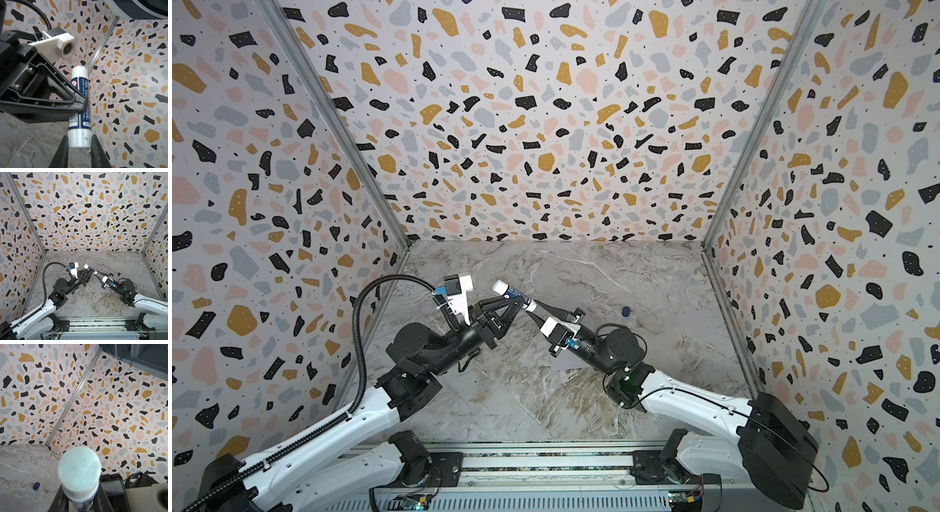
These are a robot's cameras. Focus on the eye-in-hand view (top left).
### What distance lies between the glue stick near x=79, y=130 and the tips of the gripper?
approx. 11 millimeters

